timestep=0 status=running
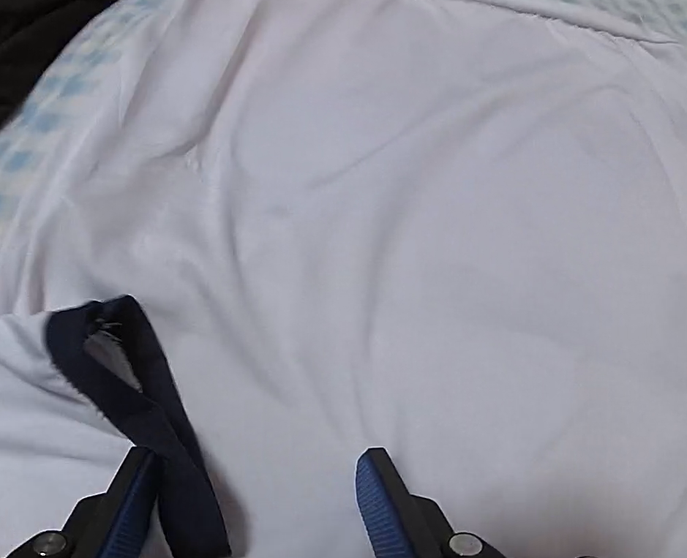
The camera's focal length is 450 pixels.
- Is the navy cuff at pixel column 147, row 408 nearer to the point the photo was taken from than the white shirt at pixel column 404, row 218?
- Yes.
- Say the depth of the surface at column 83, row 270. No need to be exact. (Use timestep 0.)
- Somewhere near 14cm.
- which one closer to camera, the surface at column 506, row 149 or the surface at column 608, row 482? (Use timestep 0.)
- The surface at column 608, row 482 is nearer.
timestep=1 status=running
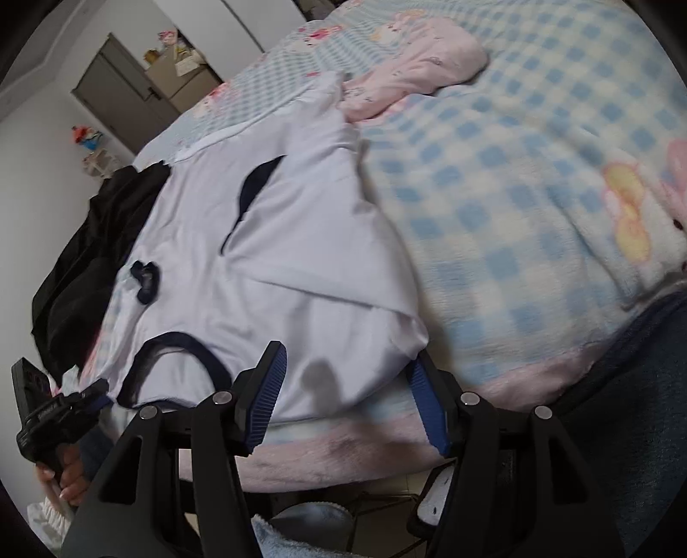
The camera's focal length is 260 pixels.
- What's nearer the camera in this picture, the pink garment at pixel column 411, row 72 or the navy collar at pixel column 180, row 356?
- Closer: the navy collar
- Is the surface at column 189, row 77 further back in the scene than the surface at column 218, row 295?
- Yes.
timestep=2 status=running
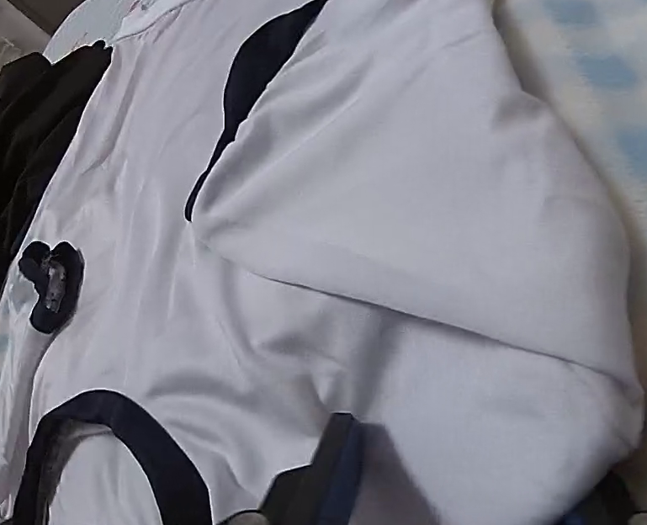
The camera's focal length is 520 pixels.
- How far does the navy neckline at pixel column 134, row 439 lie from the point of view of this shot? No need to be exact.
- Around 15cm.
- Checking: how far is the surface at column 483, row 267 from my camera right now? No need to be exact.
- Approximately 9cm.
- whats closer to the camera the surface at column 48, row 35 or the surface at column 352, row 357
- The surface at column 352, row 357, it seems.
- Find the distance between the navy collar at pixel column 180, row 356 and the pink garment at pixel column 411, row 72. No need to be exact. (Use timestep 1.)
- roughly 34cm
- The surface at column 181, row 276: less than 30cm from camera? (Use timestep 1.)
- Yes.
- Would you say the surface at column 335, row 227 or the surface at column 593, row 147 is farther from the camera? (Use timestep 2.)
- It's the surface at column 335, row 227.
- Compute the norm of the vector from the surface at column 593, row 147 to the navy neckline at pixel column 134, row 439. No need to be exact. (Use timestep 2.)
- ~15cm
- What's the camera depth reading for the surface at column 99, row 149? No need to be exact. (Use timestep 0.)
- The camera is 18cm from the surface at column 99, row 149.
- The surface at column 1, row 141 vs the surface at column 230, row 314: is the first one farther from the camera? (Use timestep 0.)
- Yes.
